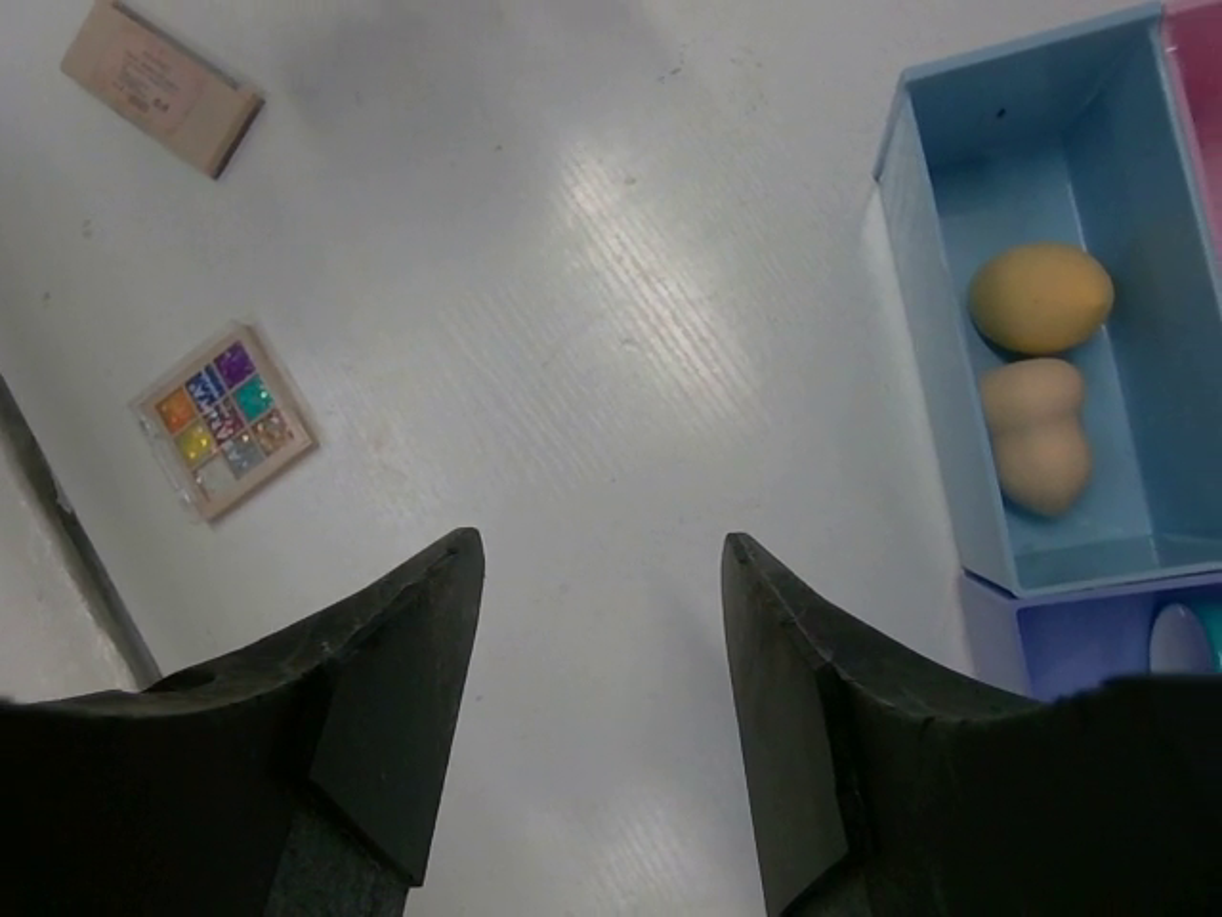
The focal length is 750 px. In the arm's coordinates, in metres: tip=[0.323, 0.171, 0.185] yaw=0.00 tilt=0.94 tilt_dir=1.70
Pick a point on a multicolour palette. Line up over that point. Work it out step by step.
Multicolour palette: at (222, 415)
Going straight down, the gripper lands at: (687, 522)
Error right in the image ≈ -0.224 m
Error up in the image ≈ 0.049 m
Image right, in the arm's axes = (cos(yaw), sin(yaw)) = (cos(0.00), sin(0.00)) = (1.000, 0.000)
Image up, in the arm's axes = (-sin(yaw), cos(yaw)) = (0.000, 1.000)
Move = error right × image right + error up × image up = -0.224 × (1.000, 0.000) + 0.049 × (0.000, 1.000) = (-0.224, 0.049) m
Goal = tip + move = (0.323, 0.171) + (-0.224, 0.049) = (0.099, 0.220) m
Distance to move = √((-0.224)² + 0.049²) = 0.229 m
Already lined up (within 0.02 m)? 0.229 ≥ 0.02, so no
